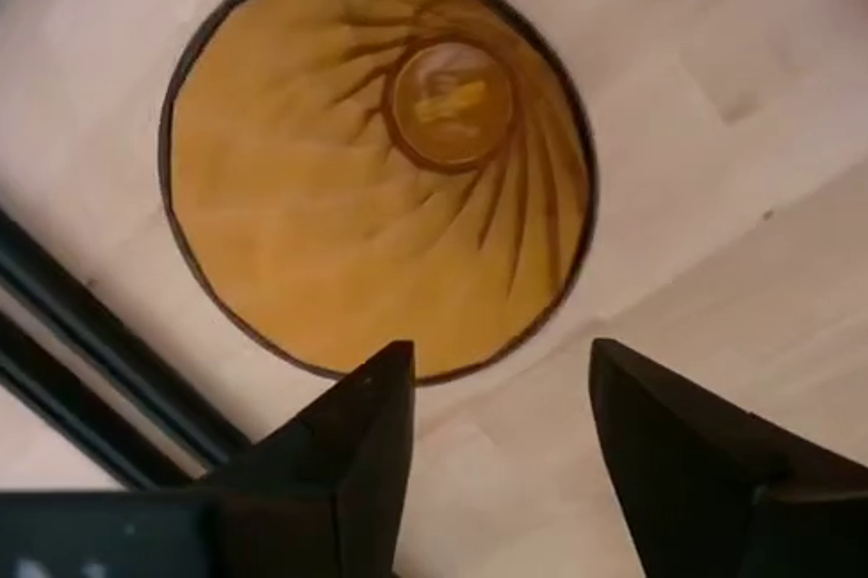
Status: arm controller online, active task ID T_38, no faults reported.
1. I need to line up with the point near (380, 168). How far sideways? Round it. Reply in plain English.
Best guess: 4 cm to the left.
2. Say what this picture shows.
A dark two-jawed gripper is over a pale wood-look surface, near a round, dark-rimmed orange-brown object with a smaller circle and folds or ridges spreading from it, with two dark bars at the left.
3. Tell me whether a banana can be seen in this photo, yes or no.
No, there isn't one.
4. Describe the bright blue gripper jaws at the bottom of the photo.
The gripper jaws are black, not bright blue, and they taper toward their tips.
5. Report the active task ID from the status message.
T_38
